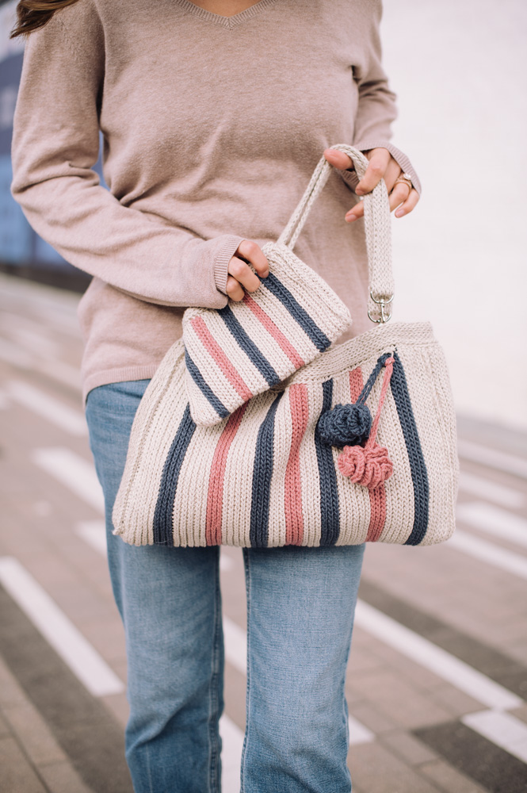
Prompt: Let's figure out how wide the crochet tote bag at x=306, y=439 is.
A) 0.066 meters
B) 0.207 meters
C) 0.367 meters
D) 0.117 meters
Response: C) 0.367 meters

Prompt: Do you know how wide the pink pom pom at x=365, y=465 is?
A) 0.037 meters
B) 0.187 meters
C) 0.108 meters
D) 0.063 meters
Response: D) 0.063 meters

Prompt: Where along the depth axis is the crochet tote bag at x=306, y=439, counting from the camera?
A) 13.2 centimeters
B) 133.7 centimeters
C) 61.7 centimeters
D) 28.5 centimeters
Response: B) 133.7 centimeters

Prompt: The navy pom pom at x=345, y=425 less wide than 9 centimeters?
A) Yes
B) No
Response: A) Yes

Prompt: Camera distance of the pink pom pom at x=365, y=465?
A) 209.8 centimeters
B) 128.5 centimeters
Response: B) 128.5 centimeters

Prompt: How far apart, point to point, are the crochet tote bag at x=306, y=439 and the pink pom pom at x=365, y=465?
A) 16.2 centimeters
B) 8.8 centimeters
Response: B) 8.8 centimeters

